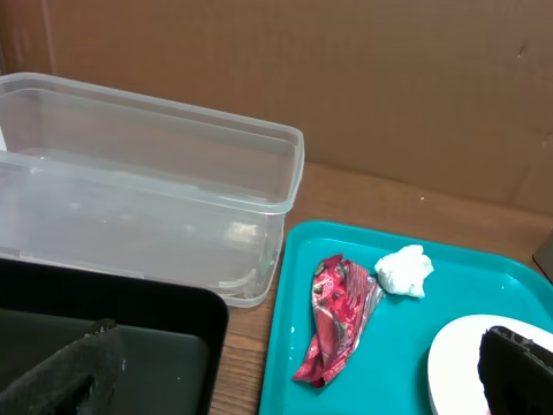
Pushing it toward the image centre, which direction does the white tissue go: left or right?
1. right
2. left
2
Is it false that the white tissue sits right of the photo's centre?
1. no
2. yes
1
